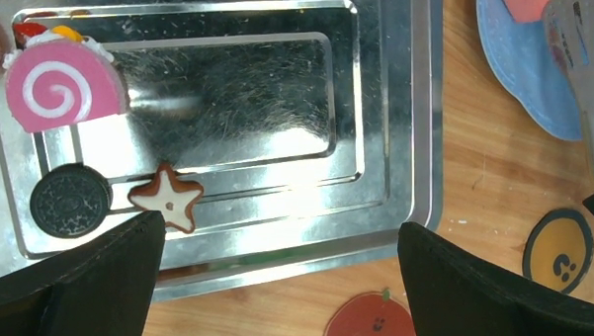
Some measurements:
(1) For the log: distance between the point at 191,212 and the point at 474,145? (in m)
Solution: 0.236 metres
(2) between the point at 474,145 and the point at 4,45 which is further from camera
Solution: The point at 474,145
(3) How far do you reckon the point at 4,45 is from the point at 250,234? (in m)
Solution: 0.197 metres
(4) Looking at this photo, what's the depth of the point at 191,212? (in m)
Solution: 0.289 metres
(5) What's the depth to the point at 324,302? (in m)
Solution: 0.342 metres
